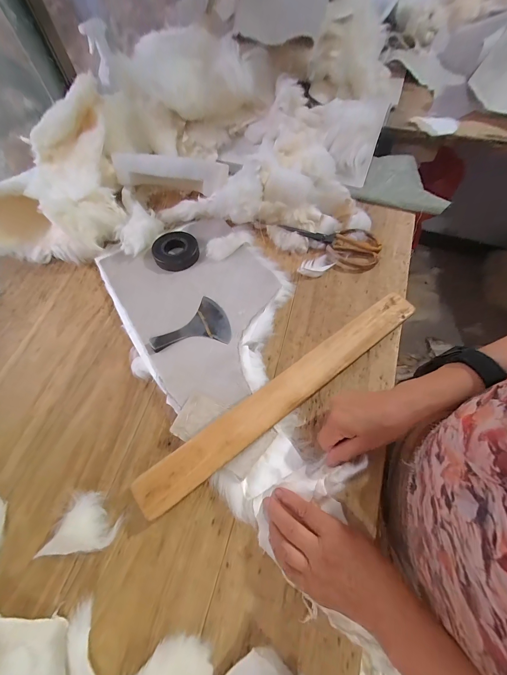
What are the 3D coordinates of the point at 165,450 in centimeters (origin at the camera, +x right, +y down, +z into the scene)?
(-12.4, 16.0, 39.2)

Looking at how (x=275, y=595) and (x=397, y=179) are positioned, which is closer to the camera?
(x=275, y=595)

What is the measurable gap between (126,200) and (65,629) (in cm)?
69.7

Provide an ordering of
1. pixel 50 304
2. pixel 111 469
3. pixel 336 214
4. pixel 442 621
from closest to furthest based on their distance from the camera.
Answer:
pixel 442 621 → pixel 111 469 → pixel 50 304 → pixel 336 214

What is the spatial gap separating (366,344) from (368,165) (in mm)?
483

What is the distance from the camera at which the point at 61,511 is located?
34.6 cm

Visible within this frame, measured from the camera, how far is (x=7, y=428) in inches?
15.94

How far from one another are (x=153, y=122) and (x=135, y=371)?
2.031 ft

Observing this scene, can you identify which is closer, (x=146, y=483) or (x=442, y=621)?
(x=442, y=621)

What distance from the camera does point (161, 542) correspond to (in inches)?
13.38

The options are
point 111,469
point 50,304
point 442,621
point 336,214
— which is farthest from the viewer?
point 336,214

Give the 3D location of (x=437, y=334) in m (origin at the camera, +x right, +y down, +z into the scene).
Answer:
(1.037, -0.020, 1.569)

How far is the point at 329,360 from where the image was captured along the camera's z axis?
43.1 cm

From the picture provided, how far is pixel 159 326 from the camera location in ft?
1.607

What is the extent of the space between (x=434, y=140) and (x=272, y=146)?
0.393m

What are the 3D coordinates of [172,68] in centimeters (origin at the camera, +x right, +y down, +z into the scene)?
(-19.4, -64.2, 66.4)

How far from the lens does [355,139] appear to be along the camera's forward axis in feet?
2.100

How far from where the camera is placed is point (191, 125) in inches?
27.93

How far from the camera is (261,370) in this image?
0.420 metres

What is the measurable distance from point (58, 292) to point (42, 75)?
529mm

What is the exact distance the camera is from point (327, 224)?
574mm

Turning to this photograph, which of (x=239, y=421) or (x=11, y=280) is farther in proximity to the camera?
(x=11, y=280)

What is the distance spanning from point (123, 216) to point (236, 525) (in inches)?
23.35
